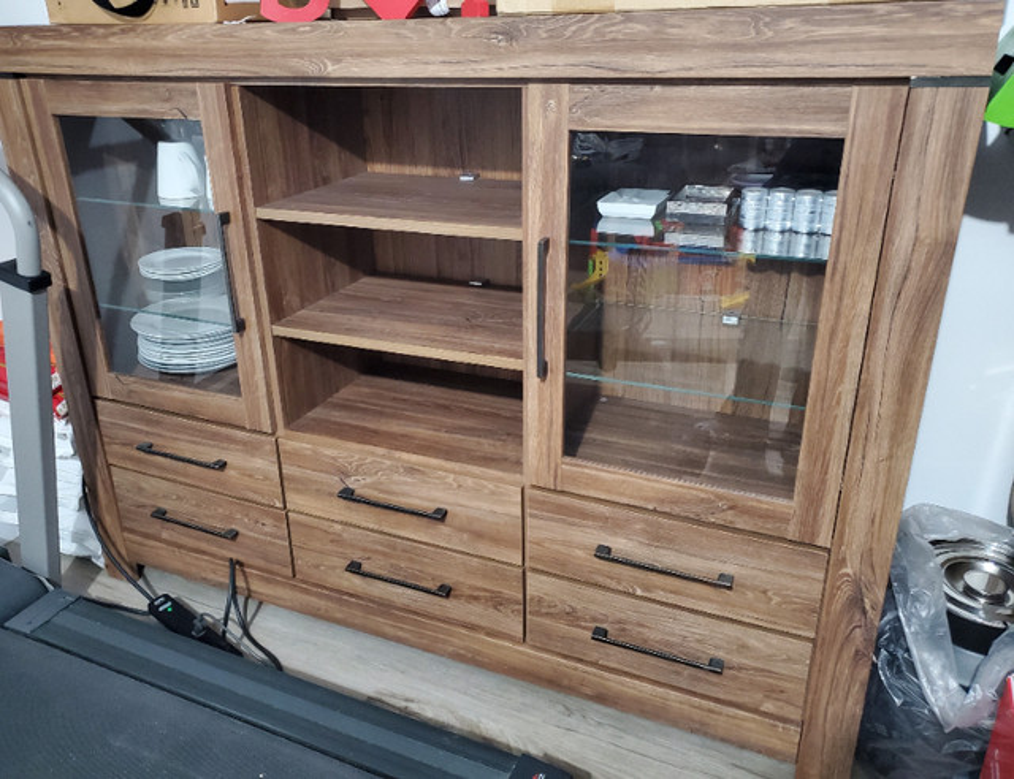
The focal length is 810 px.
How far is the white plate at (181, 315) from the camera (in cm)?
191.5
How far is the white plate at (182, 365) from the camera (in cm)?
191.0
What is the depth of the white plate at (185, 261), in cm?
190.0
